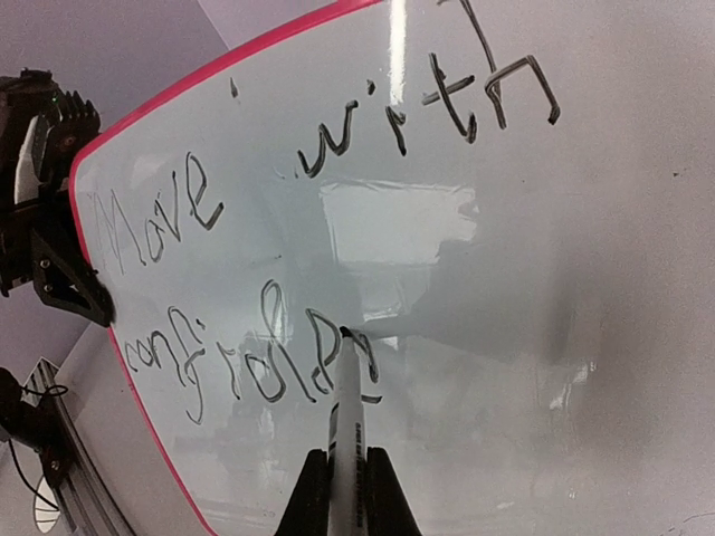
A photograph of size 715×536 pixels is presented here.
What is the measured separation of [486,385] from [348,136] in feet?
0.33

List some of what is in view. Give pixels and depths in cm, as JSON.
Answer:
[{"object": "marker", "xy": [348, 408], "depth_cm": 11.3}]

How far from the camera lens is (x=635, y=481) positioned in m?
0.11

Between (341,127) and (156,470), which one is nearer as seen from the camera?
(341,127)

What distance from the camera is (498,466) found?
134mm

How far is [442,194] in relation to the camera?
0.12 metres

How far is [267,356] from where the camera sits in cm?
16.2

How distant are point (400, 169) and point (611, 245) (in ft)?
0.24

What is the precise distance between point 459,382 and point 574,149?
8.8cm

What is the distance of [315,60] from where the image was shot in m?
0.12

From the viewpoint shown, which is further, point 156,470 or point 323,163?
point 156,470

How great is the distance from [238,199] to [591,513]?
0.20 m

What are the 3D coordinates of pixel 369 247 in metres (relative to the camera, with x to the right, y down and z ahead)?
(0.007, -0.007, 0.131)

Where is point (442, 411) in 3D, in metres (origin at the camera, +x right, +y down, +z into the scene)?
(0.036, 0.055, 0.137)

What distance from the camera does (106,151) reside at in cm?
16.9

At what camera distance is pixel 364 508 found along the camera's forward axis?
0.08 m

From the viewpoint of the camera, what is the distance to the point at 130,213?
17.4 cm

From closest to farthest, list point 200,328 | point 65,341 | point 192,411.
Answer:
point 200,328
point 192,411
point 65,341
